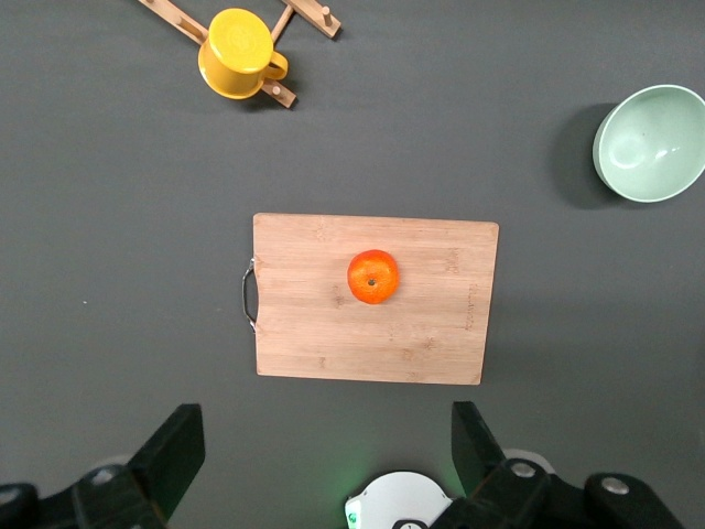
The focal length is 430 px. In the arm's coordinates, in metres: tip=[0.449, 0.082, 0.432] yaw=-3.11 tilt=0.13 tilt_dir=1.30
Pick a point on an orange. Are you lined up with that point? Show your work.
Orange: at (372, 270)
Where the gripper would land: (360, 247)
Error right in the image ≈ 0.016 m
Error up in the image ≈ -0.020 m
Image right, in the arm's axes = (cos(yaw), sin(yaw)) = (cos(-3.11), sin(-3.11)) = (-1.000, -0.032)
Image up, in the arm's axes = (-sin(yaw), cos(yaw)) = (0.032, -1.000)
Move = error right * image right + error up * image up = 0.016 * (-1.000, -0.032) + (-0.020) * (0.032, -1.000) = (-0.017, 0.019) m
Target = tip + move = (0.449, 0.082) + (-0.017, 0.019) = (0.432, 0.101) m
Distance to move = sqrt((-0.017)^2 + 0.019^2) = 0.025 m
Lined up (within 0.02 m)? 0.025 >= 0.02, so no
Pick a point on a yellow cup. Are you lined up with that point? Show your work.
Yellow cup: at (238, 57)
Where the gripper would land: (360, 247)
Error right in the image ≈ -0.119 m
Error up in the image ≈ 0.220 m
Image right, in the arm's axes = (cos(yaw), sin(yaw)) = (cos(-3.11), sin(-3.11)) = (-1.000, -0.032)
Image up, in the arm's axes = (-sin(yaw), cos(yaw)) = (0.032, -1.000)
Move = error right * image right + error up * image up = -0.119 * (-1.000, -0.032) + 0.220 * (0.032, -1.000) = (0.126, -0.216) m
Target = tip + move = (0.449, 0.082) + (0.126, -0.216) = (0.575, -0.134) m
Distance to move = sqrt(0.126^2 + (-0.216)^2) = 0.250 m
Lined up (within 0.02 m)? 0.250 >= 0.02, so no
